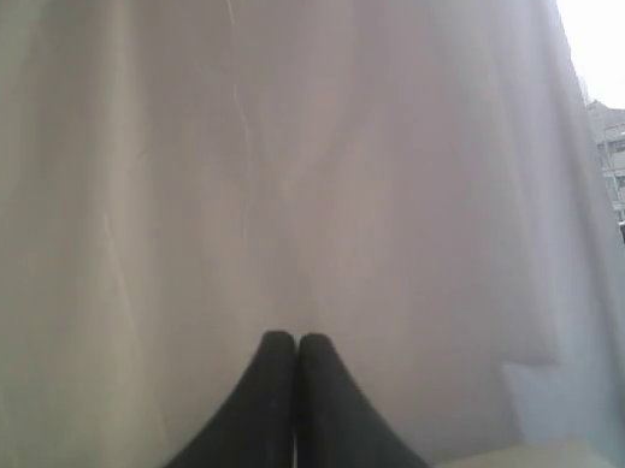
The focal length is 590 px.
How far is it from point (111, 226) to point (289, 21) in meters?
0.333

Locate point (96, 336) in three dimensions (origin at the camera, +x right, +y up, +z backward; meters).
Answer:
(-0.269, -0.127, -0.741)

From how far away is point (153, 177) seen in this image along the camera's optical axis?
72.2 cm

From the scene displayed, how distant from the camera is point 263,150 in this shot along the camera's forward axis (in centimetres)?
72.8

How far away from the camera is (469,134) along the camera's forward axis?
74.5cm

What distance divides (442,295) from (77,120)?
498 millimetres

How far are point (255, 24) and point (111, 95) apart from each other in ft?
0.636

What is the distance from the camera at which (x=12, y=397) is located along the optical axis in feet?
2.412

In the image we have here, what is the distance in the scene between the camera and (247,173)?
0.730 metres

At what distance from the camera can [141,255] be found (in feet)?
2.400

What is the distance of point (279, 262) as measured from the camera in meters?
0.745

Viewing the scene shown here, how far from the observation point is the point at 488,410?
2.534ft

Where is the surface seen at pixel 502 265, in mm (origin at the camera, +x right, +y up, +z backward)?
(239, -39, -759)

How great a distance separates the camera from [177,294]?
2.423 ft

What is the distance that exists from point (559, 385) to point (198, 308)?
0.463 metres

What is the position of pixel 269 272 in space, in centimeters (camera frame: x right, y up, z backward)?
(-5.5, -4.8, -74.5)

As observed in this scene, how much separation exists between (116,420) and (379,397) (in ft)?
1.094

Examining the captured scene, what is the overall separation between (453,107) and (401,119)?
66mm
